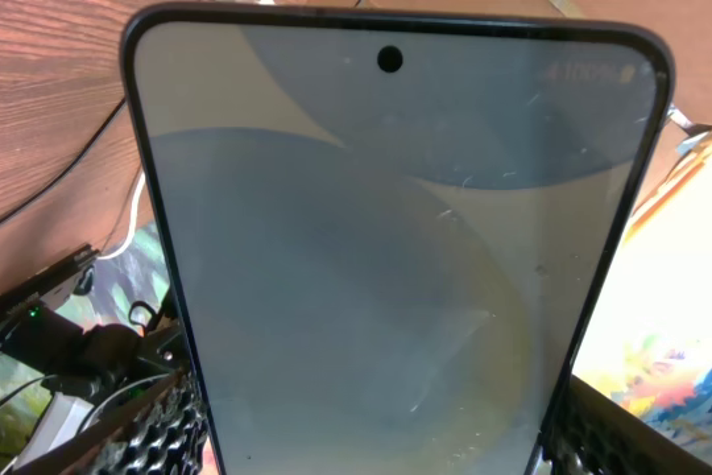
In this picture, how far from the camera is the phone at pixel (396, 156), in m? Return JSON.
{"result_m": 0.066}
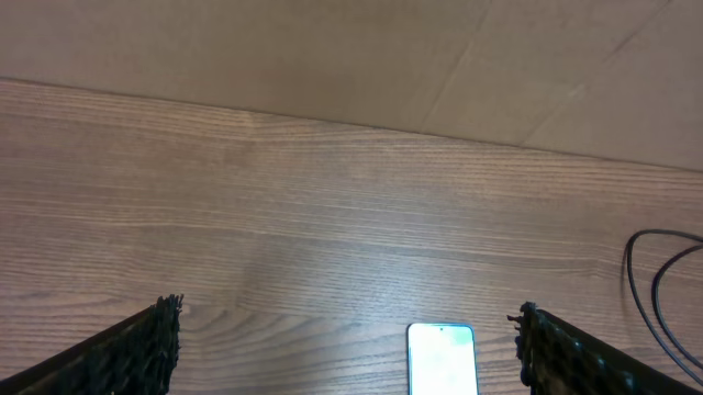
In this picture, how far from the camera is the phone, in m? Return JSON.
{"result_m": 0.385}
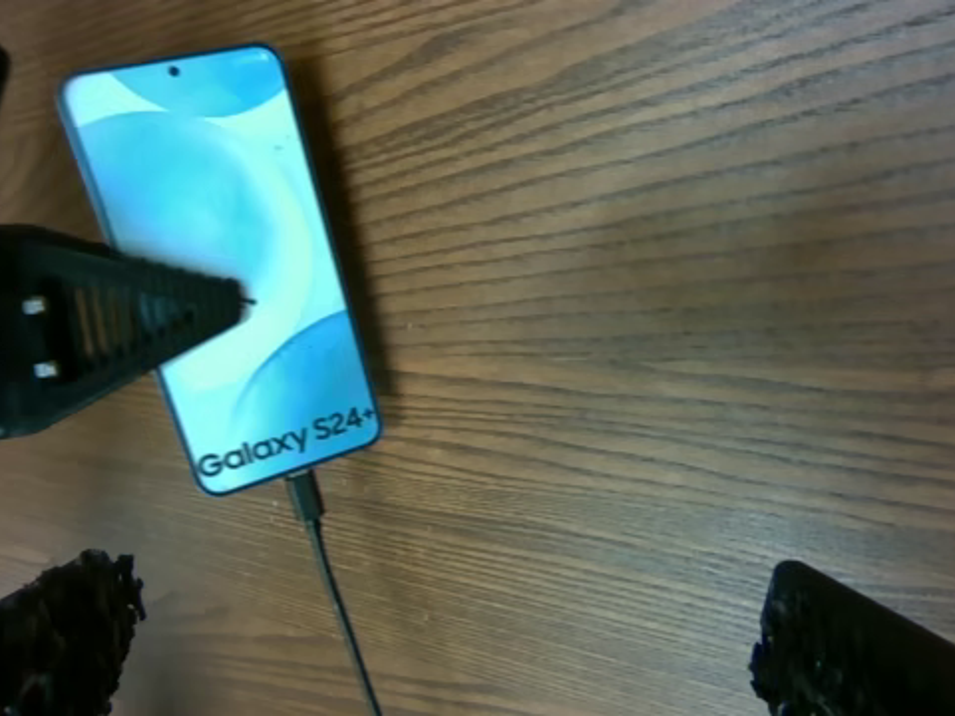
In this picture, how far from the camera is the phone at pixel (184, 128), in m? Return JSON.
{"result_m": 0.218}
